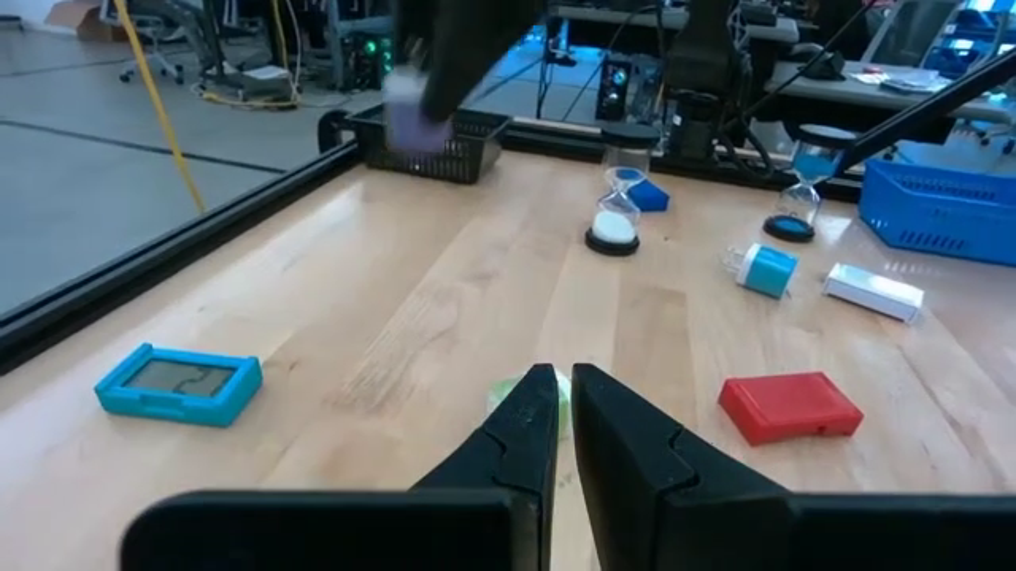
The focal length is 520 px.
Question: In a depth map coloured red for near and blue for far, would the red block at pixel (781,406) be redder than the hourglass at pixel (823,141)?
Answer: yes

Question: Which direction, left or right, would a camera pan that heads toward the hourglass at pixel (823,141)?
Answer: right

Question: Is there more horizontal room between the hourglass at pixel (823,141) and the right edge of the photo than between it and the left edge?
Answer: no

